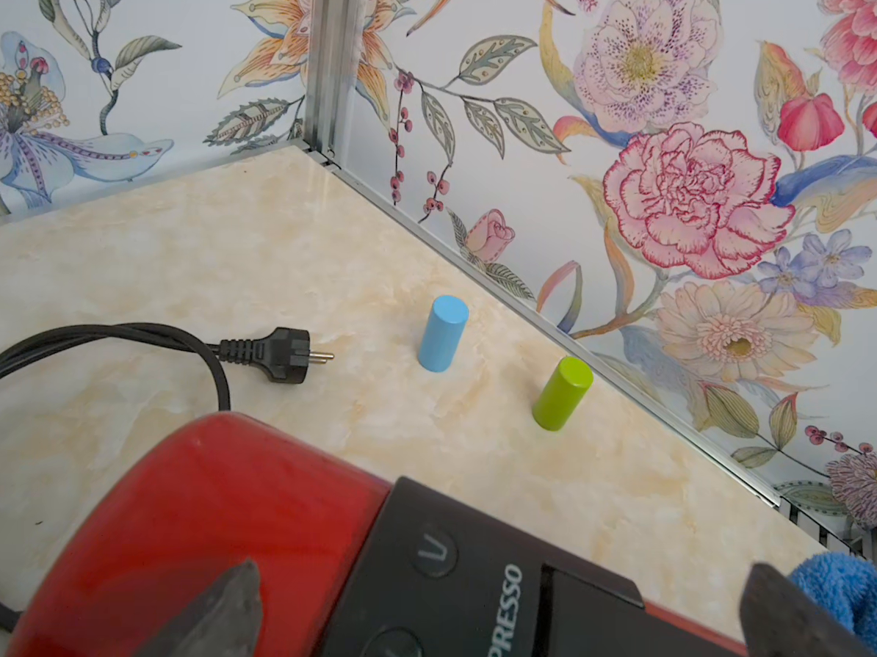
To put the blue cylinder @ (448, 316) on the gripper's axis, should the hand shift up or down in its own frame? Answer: To aim directly at the blue cylinder @ (448, 316), the end effector must shift, in its own frame, down.
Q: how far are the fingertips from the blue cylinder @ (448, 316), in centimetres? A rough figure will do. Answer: 29 centimetres from the fingertips.
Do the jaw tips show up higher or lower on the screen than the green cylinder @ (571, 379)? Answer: The jaw tips are lower in the 2D image.
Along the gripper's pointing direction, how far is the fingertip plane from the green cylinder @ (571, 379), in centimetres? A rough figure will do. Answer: The green cylinder @ (571, 379) is 26 centimetres ahead.
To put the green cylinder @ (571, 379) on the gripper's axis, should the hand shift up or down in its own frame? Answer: In the tool frame, the vertical direction toward the green cylinder @ (571, 379) is down.
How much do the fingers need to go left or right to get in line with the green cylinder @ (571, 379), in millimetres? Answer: For the green cylinder @ (571, 379): 53 millimetres to the right.
